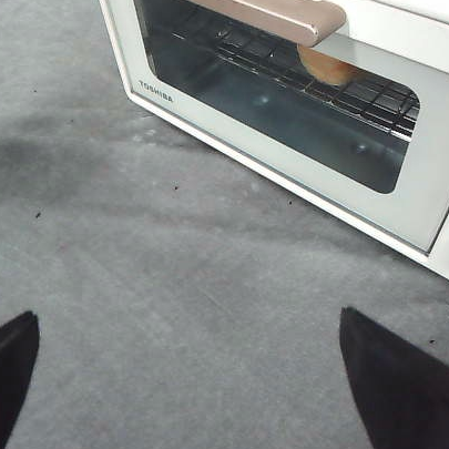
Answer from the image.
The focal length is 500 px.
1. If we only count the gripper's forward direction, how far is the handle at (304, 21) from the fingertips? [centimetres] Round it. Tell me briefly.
16 centimetres along the approach axis.
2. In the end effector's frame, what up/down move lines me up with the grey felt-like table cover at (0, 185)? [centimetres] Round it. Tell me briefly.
The gripper should go 8 centimetres down.
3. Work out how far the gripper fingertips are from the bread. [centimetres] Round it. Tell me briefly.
Something like 26 centimetres.
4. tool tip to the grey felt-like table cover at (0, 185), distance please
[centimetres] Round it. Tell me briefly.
Around 39 centimetres to the grey felt-like table cover.
